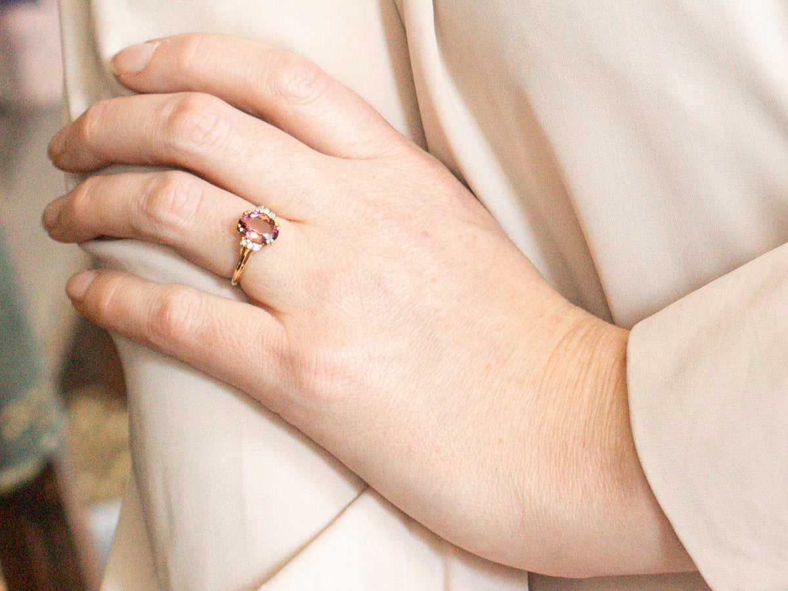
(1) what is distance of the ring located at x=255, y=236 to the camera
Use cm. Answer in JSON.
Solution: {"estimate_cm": 24}
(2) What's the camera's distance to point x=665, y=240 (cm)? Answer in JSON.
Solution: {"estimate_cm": 24}
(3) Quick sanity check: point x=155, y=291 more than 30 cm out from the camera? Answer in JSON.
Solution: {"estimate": false}
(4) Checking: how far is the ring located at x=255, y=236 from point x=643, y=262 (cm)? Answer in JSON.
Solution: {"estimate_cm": 9}
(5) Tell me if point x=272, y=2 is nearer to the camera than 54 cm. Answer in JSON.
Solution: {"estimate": true}
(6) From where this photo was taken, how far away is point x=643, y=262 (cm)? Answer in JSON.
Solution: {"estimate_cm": 24}
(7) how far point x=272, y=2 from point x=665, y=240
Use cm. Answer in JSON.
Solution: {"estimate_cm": 11}
